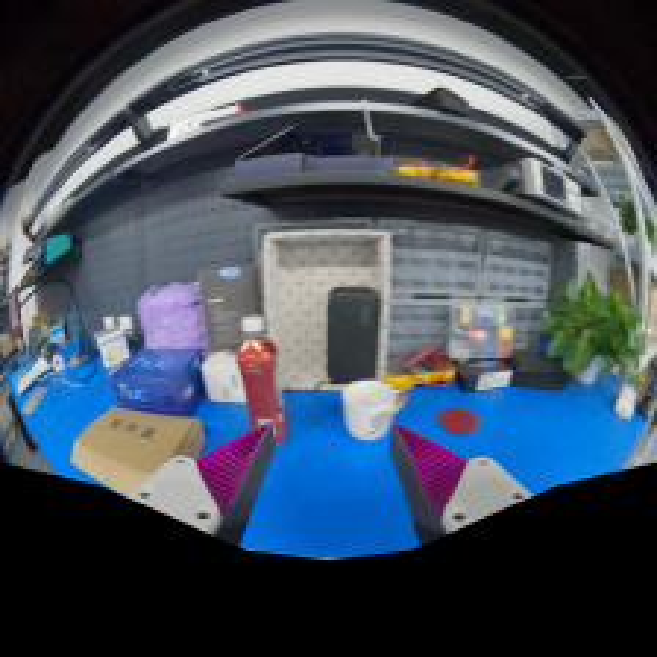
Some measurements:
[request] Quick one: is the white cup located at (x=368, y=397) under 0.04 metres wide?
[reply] no
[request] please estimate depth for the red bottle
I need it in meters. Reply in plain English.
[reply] 0.355 metres, roughly.
